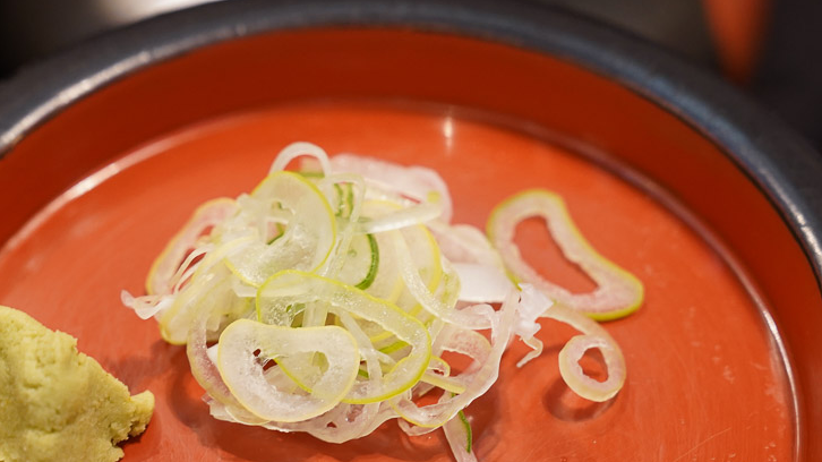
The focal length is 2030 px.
What is the depth value of the mound of wasabi at (36, 415)?
Answer: I'd say 22.4 cm.
How far away does the shredded white onion sit from the point where this was shot?
Answer: The depth is 23.5 cm.
Is the camera more than 45 cm away from pixel (511, 202)?
Answer: No
I want to know how far pixel (240, 58) is from the camera.
Answer: Somewhere near 26.8 cm.
How far is the shredded white onion at (369, 302) located from the mound of wasabi at (36, 415)?
Answer: About 4.1 cm apart.
Estimate the camera's range to pixel (359, 51).
Answer: The camera is 27.1 cm from pixel (359, 51).
distance from camera to pixel (448, 60)?
Answer: 27.0 cm.
In the actual world, pixel (359, 51) is how far from pixel (511, 202)?
Answer: roughly 3.0 cm
